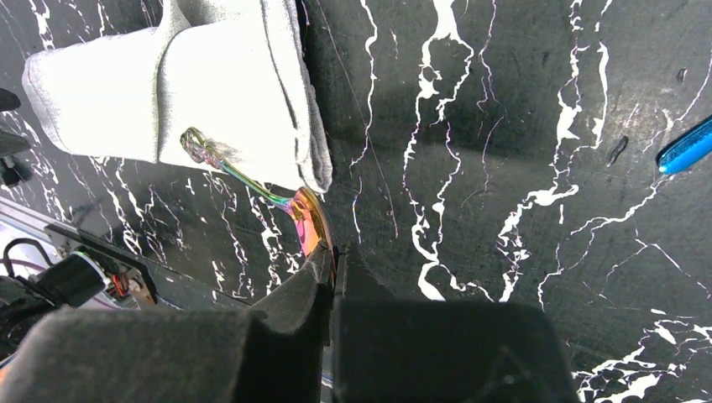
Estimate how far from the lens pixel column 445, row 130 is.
approximately 19 cm
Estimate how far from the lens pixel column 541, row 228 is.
approximately 19 cm
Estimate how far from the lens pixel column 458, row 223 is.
approximately 21 cm
